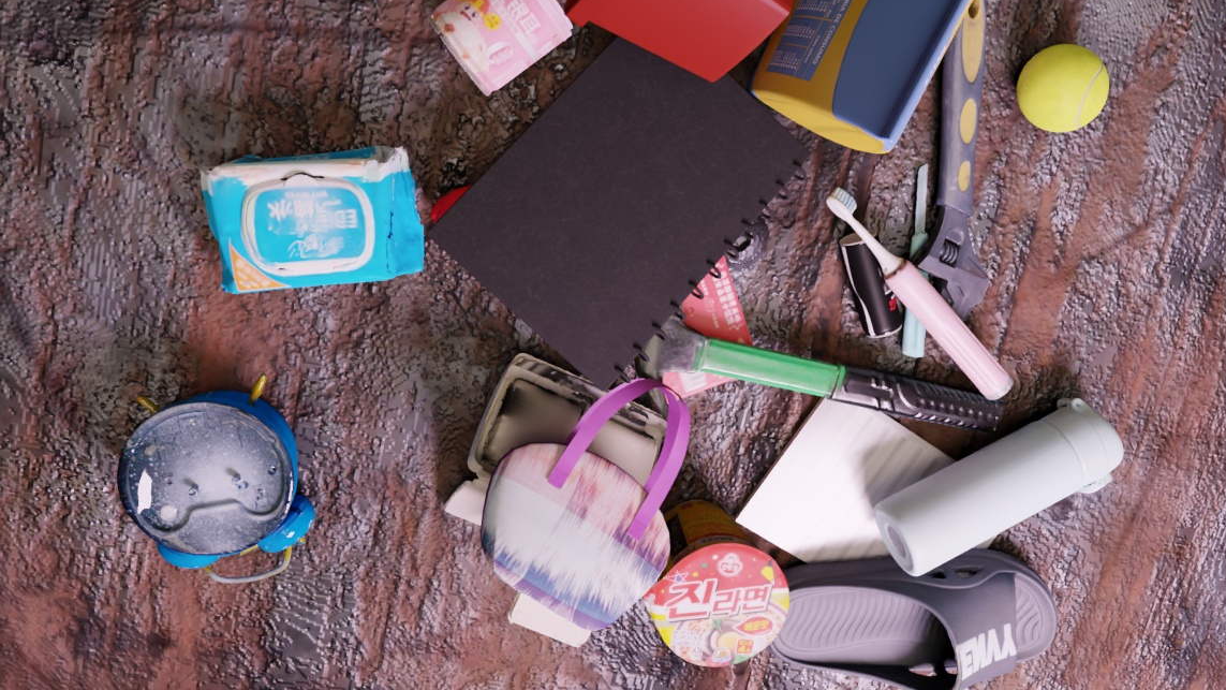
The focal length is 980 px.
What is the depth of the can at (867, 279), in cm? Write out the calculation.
Opposite edges: (853, 233), (888, 336)
Real size across the line of sight ≈ 8.6 cm
Apparent size = √((888 - 853)² + (336 - 233)²) = 109 px
Distance = focal length × real size / apparent size = 980 × 8.6 / 109 = 77.3 cm
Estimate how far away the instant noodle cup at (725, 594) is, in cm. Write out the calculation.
Opposite edges: (713, 502), (715, 668)
Real size across the line of sight ≈ 12.9 cm
Apparent size = √((715 - 713)² + (668 - 502)²) = 166 px
Distance = focal length × real size / apparent size = 980 × 12.9 / 166 = 76.2 cm
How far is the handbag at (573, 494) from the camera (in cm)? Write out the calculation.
Opposite edges: (605, 393), (603, 628)
Real size across the line of sight ≈ 16.4 cm
Apparent size = √((605 - 603)² + (628 - 393)²) = 235 px
Distance = focal length × real size / apparent size = 980 × 16.4 / 235 = 68.4 cm
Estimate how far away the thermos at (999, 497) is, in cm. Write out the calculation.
Opposite edges: (889, 553), (1114, 428)
Real size across the line of sight ≈ 21.2 cm
Apparent size = √((1114 - 889)² + (553 - 428)²) = 257 px
Distance = focal length × real size / apparent size = 980 × 21.2 / 257 = 80.8 cm
